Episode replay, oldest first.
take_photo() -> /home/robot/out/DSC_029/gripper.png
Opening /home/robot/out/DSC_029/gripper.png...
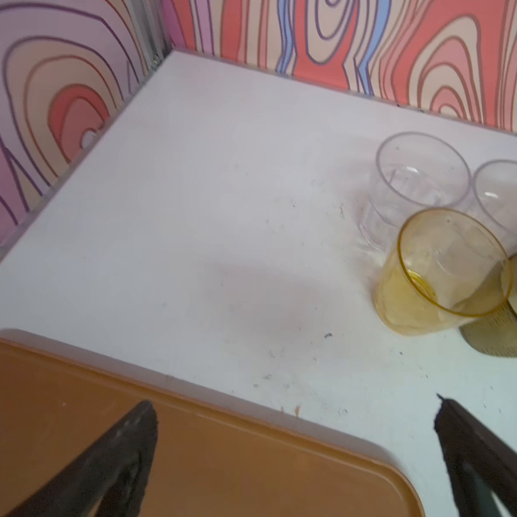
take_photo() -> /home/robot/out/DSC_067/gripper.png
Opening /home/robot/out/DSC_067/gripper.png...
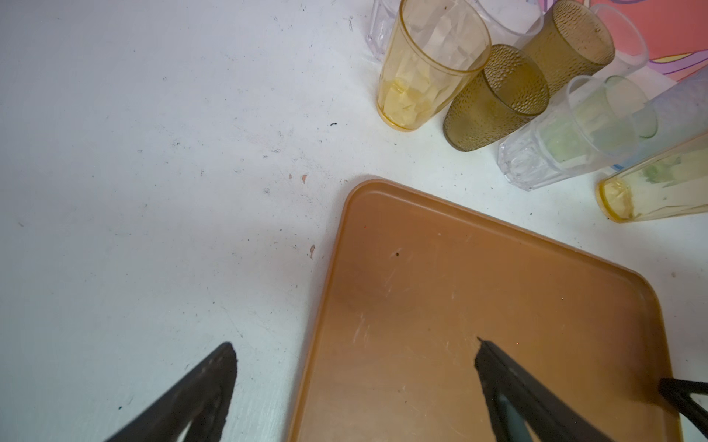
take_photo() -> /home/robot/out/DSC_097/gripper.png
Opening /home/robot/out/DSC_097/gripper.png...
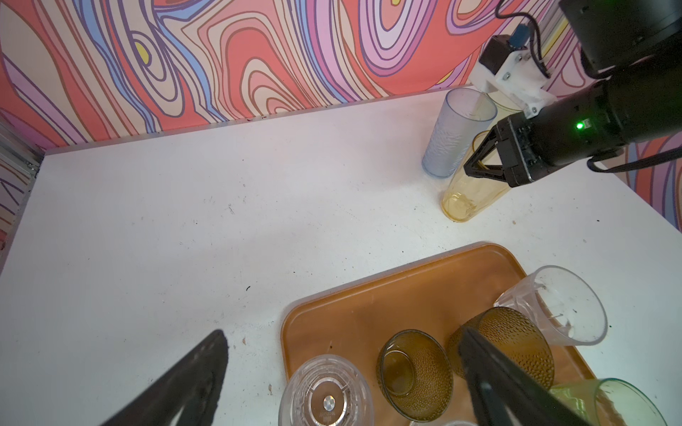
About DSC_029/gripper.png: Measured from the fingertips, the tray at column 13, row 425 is 254 millimeters away.
